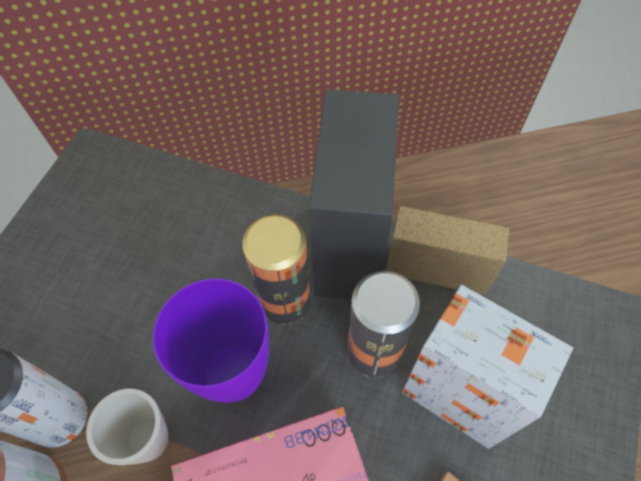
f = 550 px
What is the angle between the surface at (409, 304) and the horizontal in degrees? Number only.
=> 1
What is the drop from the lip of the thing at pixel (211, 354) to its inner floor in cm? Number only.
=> 12
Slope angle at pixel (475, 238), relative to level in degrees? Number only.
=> 0
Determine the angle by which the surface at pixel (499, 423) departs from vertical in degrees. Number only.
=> 0
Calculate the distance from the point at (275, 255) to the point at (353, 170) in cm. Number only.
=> 9
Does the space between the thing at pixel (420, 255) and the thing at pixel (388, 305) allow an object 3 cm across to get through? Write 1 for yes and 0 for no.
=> 1
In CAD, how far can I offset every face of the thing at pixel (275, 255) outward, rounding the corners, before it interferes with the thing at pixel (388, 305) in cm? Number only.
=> 5
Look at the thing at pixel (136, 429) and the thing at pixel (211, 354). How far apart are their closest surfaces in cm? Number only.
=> 3
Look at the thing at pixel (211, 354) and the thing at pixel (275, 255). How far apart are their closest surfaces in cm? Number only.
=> 2
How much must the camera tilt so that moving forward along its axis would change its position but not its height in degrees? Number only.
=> 61
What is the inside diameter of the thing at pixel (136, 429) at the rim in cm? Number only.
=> 5
